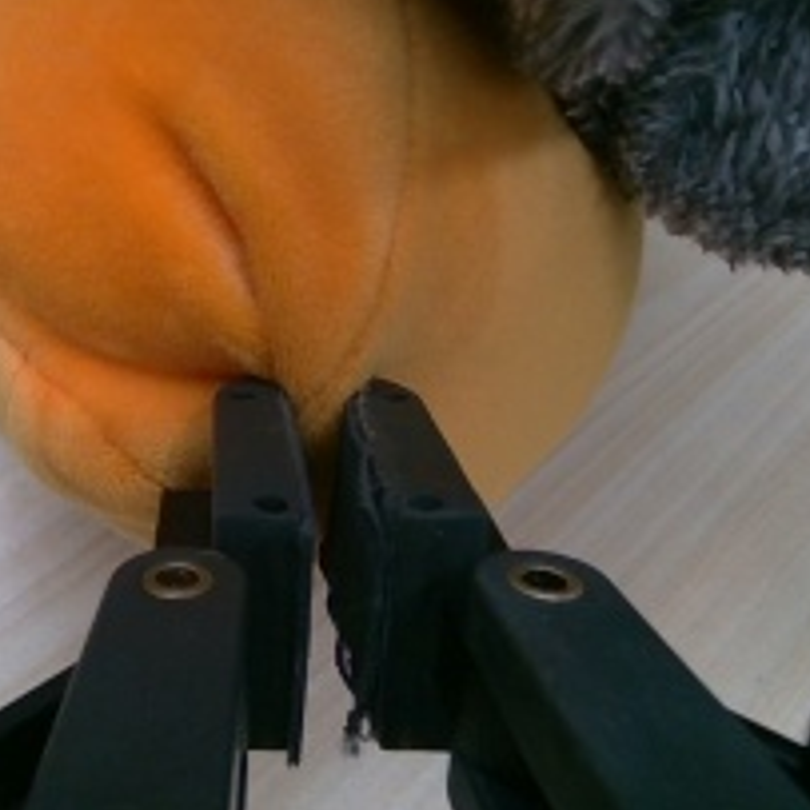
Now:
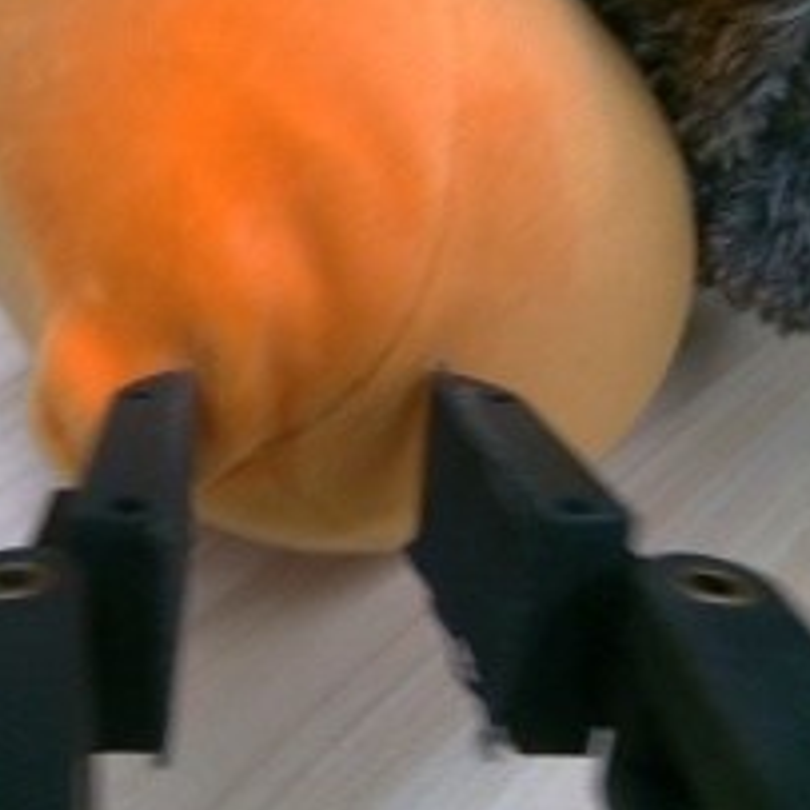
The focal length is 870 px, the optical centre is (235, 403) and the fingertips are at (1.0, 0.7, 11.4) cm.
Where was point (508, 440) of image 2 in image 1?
[388, 438]
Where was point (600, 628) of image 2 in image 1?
[449, 626]
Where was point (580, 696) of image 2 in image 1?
[440, 692]
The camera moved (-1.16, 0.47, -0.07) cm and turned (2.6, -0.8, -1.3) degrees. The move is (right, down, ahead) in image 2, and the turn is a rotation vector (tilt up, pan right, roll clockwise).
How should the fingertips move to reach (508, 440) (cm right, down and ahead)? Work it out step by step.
In image 1: (388, 438)
Lens distortion: small
Corrected for the turn = (388, 438) rotated by (-2.6, 0.8, 1.3) degrees = (400, 481)
Parallax in x = 400 − 508 = -108 px
Pixels from centre = 400 − 235 = 165 px
Depth = (focal length × move right − pixels from centre × move ahead) ÷ parallax = (870 × (-1.16) − 165 × (-0.07)) ÷ (-108) = (-1009.2 − (-11.55)) ÷ (-108) = -997.65 ÷ (-108) = 9.2 cm
Right of the camera = (x − centre x) × depth ÷ focal length = (508 − 235) × 9.2 ÷ 870 = 2.9 cm
Down from the camera = (y − centre y) × depth ÷ focal length = (440 − 403) × 9.2 ÷ 870 = 0.4 cm
From the fingertips = (right, down, depth) − fingertips = (2.9, 0.4, 9.2) − (1.0, 0.7, 11.4) = (1.9, -0.3, -2.2) cm
Between the fingers? yes
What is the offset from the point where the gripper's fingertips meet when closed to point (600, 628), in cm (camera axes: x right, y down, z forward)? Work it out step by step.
In image 1: (449, 626)
Lens distortion: small
Corrected for the turn = (449, 626) rotated by (-2.6, 0.8, 1.3) degrees = (459, 675)
Parallax in x = 459 − 600 = -141 px
Pixels from centre = 459 − 235 = 224 px
Depth = (focal length × move right − pixels from centre × move ahead) ÷ parallax = (870 × (-1.16) − 224 × (-0.07)) ÷ (-141) = (-1009.2 − (-15.68)) ÷ (-141) = -993.52 ÷ (-141) = 7.0 cm
Right of the camera = (x − centre x) × depth ÷ focal length = (600 − 235) × 7.0 ÷ 870 = 2.9 cm
Down from the camera = (y − centre y) × depth ÷ focal length = (628 − 403) × 7.0 ÷ 870 = 1.8 cm
From the fingertips = (right, down, depth) − fingertips = (2.9, 1.8, 7.0) − (1.0, 0.7, 11.4) = (1.9, 1.1, -4.4) cm
Between the fingers? maybe
